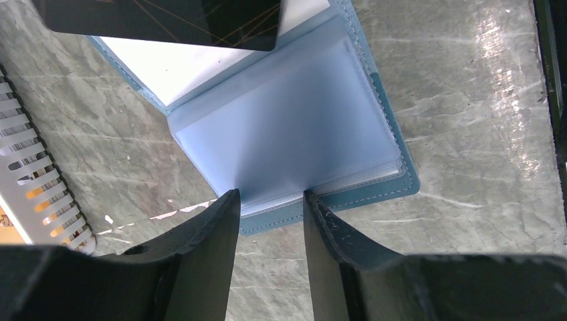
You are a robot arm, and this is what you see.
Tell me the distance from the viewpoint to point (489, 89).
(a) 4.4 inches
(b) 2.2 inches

a

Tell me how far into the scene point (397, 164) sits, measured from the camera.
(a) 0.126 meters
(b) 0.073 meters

a

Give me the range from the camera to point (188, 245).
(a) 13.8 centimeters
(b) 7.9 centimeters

b

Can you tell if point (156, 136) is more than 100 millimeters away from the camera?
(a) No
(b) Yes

b

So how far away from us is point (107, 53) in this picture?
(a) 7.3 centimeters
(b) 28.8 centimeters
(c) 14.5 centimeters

c

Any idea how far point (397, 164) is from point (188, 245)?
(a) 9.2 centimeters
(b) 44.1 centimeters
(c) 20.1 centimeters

a

